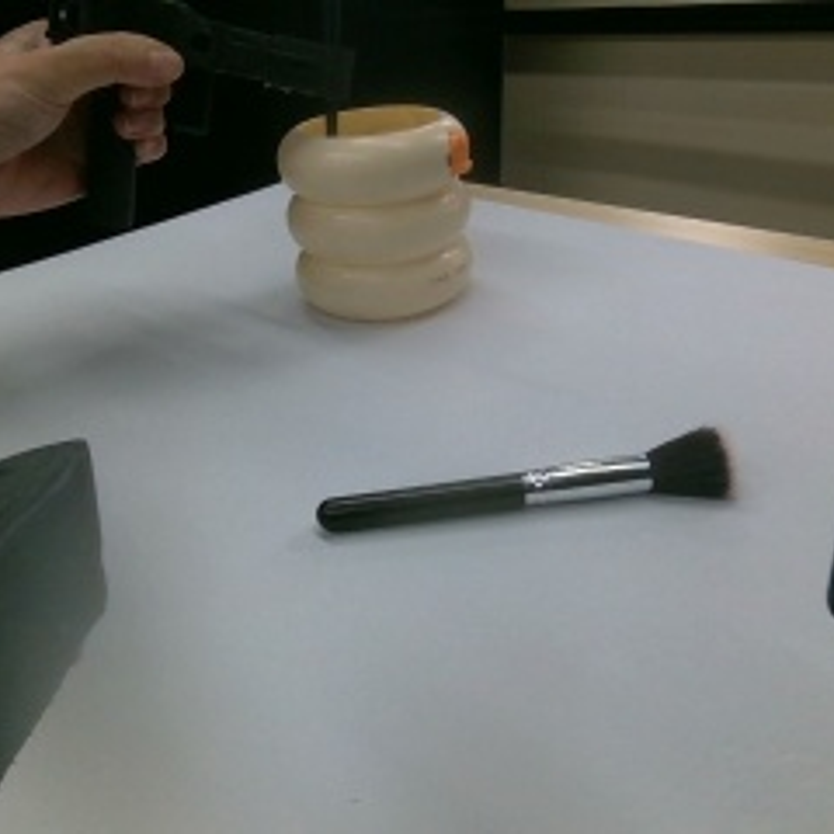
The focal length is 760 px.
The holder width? 9.7 centimeters
